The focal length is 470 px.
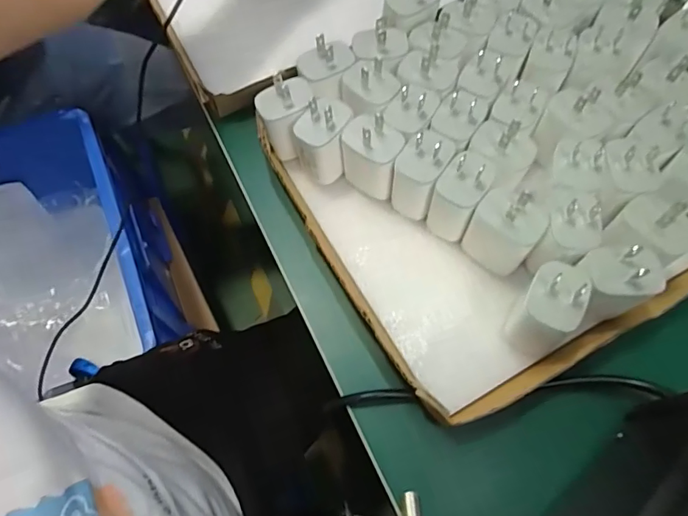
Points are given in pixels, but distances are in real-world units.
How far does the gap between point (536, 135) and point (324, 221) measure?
15.2cm

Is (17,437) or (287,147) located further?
(287,147)

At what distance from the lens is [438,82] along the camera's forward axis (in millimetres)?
326

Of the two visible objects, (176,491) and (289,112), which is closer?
(289,112)

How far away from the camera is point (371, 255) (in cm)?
32.7

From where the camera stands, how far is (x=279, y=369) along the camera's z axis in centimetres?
50.5

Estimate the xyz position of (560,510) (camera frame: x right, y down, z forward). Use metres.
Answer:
(0.118, 0.137, 0.258)

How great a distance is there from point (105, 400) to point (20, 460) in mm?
245

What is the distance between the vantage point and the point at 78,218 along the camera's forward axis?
82.0cm

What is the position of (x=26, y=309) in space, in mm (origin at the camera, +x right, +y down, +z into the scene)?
(-483, 78, 723)

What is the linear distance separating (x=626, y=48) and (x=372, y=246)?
22.7 cm

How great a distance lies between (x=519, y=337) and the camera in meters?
0.293

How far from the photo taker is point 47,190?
2.607 feet

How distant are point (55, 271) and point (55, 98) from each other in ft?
0.910

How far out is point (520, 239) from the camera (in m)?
0.273

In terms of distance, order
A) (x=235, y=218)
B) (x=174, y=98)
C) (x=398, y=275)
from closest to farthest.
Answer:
(x=398, y=275)
(x=174, y=98)
(x=235, y=218)

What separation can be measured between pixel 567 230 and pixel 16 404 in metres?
0.296

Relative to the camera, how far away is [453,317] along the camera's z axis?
11.91 inches

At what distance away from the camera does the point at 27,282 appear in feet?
2.470

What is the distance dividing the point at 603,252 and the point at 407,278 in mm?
117

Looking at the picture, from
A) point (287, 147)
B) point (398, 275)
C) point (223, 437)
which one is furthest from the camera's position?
point (223, 437)

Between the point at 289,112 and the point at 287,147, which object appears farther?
the point at 287,147

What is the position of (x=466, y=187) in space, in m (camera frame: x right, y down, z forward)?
(0.074, -0.043, 0.289)
